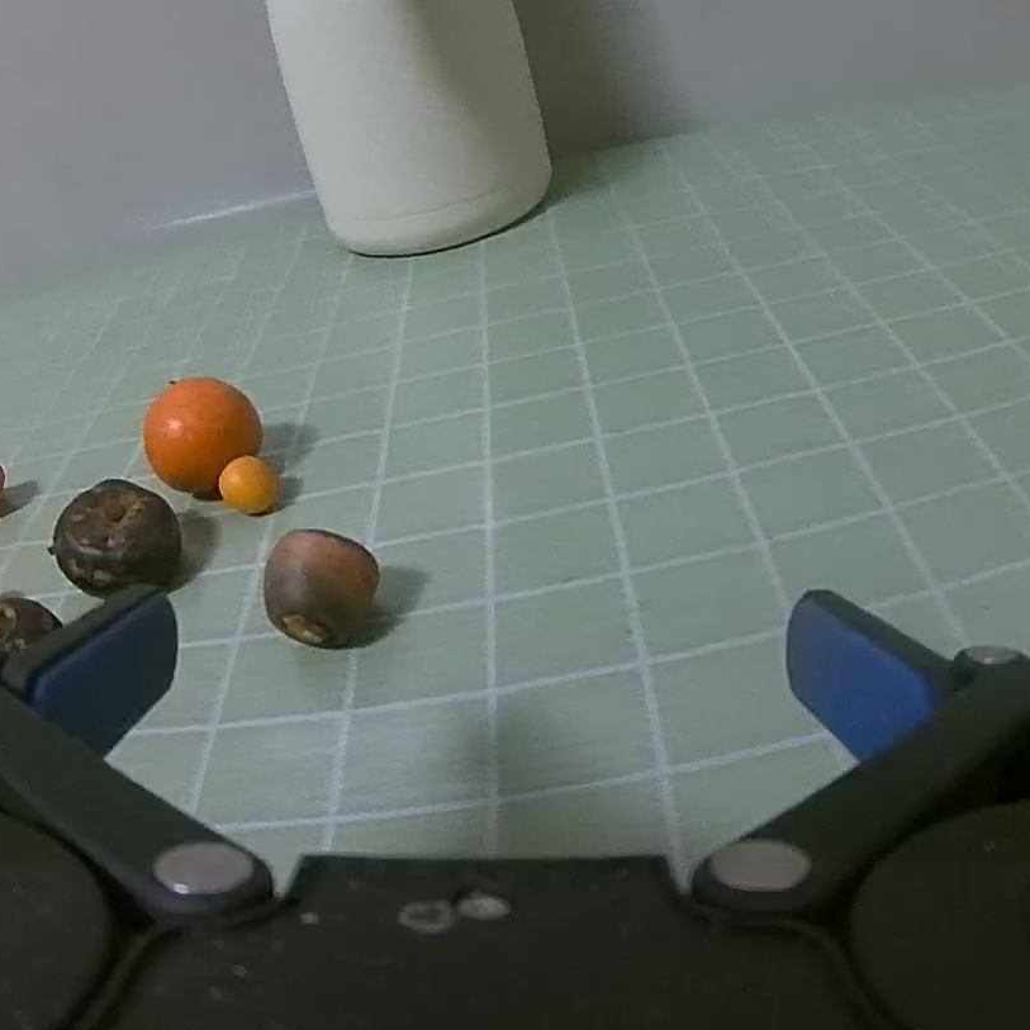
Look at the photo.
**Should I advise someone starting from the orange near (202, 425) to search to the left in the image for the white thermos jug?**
no

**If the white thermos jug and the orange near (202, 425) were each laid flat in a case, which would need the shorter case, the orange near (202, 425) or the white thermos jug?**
the orange

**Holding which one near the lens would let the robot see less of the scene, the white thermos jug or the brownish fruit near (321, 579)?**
the white thermos jug

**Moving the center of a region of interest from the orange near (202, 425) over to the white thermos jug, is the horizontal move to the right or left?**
right

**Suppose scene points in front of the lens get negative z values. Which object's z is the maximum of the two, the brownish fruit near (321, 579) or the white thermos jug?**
the brownish fruit

